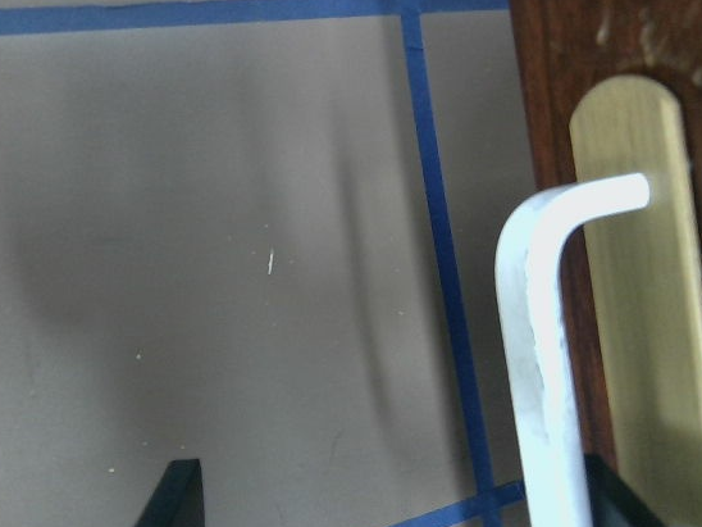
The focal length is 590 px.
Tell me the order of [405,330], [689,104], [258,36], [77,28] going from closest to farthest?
[689,104], [77,28], [258,36], [405,330]

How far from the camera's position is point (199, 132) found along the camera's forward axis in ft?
0.80

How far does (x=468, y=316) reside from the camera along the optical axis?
0.952 feet

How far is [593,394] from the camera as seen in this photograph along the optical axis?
0.524ft

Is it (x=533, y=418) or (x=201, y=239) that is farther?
(x=201, y=239)

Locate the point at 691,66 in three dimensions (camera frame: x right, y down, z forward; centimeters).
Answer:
(7.1, -4.1, 12.6)

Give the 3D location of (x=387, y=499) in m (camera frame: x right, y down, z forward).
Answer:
(0.017, 0.109, 0.277)

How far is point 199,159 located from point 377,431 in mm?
145

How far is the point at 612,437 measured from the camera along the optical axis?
15.7 centimetres

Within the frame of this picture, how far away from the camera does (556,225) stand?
12.9 centimetres

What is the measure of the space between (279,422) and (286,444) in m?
0.01

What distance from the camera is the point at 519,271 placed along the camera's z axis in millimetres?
130

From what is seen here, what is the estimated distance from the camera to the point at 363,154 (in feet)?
0.89

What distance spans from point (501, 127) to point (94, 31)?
0.19 meters

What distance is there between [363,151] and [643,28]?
14.9 centimetres

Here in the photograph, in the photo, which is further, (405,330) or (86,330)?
(405,330)

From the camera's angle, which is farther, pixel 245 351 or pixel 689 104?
pixel 245 351

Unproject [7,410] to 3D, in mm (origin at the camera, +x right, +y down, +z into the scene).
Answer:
(-130, 56, 221)

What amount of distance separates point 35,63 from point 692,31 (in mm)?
216

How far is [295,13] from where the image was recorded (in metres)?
0.26

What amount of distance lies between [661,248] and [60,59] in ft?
0.71

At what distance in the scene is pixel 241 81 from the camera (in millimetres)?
250

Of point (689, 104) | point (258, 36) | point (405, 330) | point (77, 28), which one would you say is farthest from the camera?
point (405, 330)
